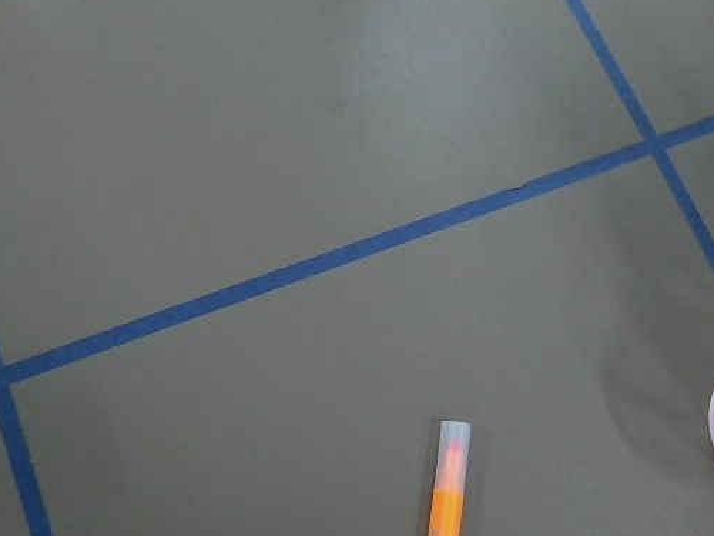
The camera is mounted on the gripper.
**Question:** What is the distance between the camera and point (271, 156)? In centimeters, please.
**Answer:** Somewhere near 38.5 cm.

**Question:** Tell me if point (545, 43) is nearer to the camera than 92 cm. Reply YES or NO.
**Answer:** YES

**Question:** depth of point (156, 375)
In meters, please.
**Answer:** I'd estimate 0.345 m.

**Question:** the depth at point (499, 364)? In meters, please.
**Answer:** About 0.372 m.

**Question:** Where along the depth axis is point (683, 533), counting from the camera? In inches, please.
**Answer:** Roughly 14.2 in from the viewpoint.

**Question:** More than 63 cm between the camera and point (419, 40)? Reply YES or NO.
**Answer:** NO

